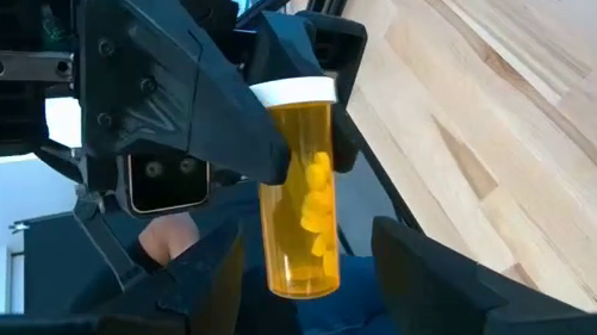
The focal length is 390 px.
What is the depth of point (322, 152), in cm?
10.9
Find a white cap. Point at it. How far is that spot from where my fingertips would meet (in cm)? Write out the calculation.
Where the fingertips would meet: pixel (314, 231), depth ≈ 10.9 cm
White cap: pixel (312, 88), depth ≈ 10.7 cm
Forward = object depth - fingertip depth = 10.7 - 10.9 = -0.2 cm
Right of the fingertips ≈ -0.1 cm
Down from the fingertips ≈ -4.0 cm
Distance = sqrt(forward^2 + right^2 + down^2) = sqrt((-0.2)^2 + (-0.1)^2 + (-4.0)^2) = 4.0 cm
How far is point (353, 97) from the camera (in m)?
0.605
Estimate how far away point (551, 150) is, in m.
0.343
